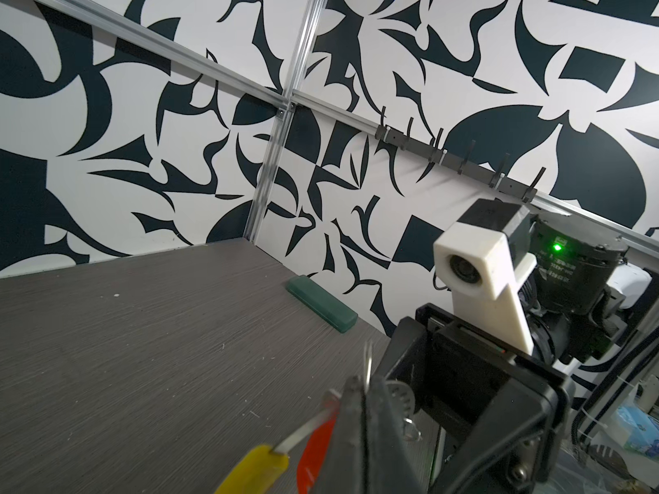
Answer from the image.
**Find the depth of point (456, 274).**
Approx. 143 millimeters

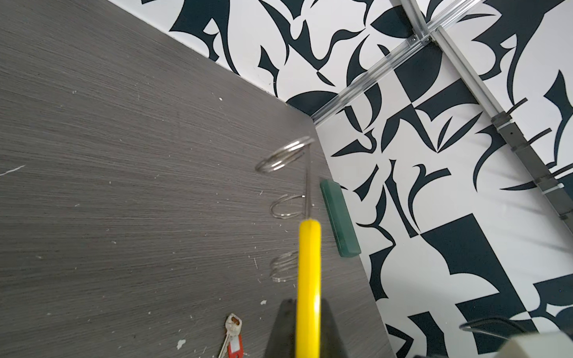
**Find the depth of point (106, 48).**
Approx. 420 millimeters

